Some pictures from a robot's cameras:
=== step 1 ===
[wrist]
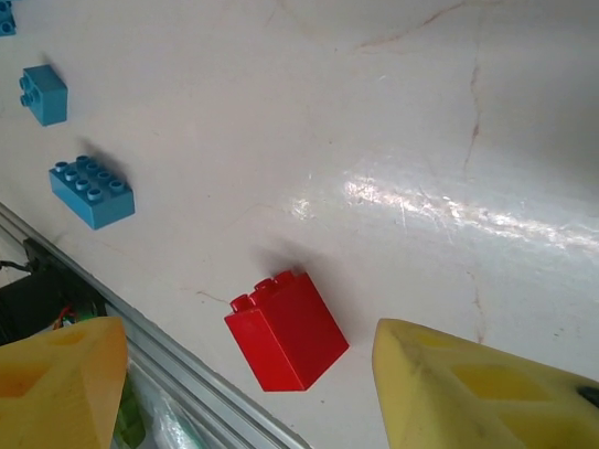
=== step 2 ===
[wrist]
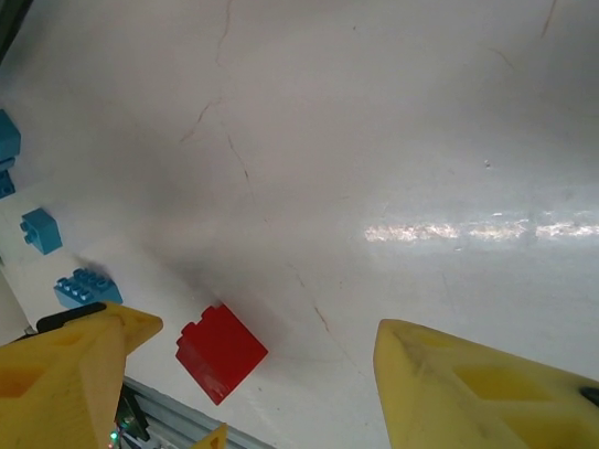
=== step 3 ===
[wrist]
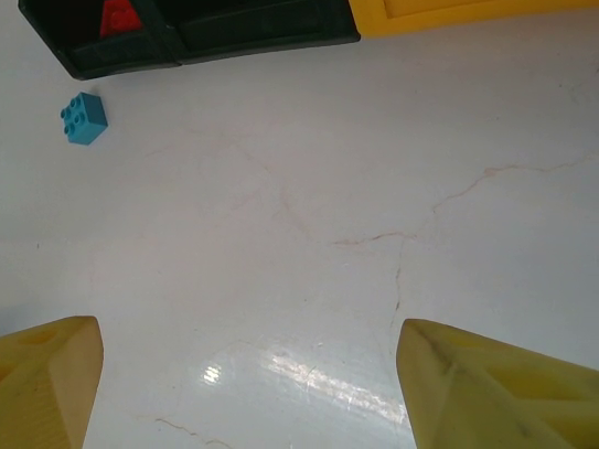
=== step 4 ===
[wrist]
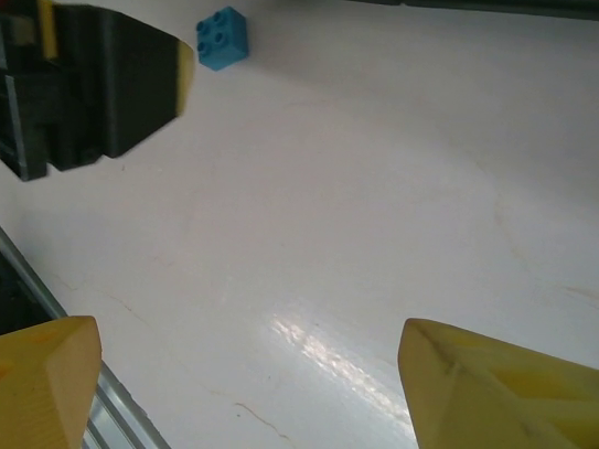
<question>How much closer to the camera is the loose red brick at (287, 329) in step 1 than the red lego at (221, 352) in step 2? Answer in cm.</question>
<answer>6.0</answer>
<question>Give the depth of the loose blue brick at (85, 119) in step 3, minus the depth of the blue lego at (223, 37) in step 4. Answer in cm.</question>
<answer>5.9</answer>
